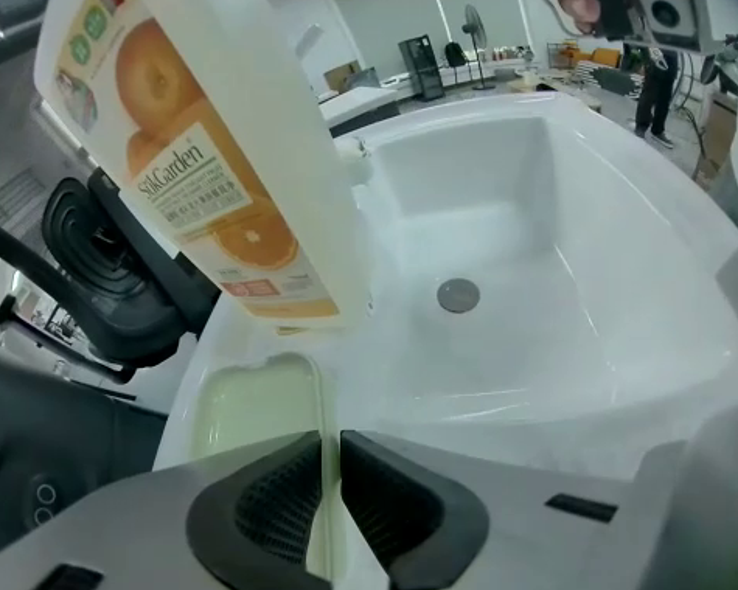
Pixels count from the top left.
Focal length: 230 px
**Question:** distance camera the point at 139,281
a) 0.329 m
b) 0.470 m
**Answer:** a

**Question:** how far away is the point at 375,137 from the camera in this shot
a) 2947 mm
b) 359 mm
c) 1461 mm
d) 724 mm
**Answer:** b

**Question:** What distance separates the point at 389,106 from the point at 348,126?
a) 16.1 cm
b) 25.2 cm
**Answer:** a

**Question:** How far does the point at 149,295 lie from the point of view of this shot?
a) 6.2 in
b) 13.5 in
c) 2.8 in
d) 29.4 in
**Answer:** b

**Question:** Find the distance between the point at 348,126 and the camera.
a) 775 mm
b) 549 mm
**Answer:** a

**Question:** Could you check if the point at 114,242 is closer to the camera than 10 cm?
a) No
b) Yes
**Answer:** a

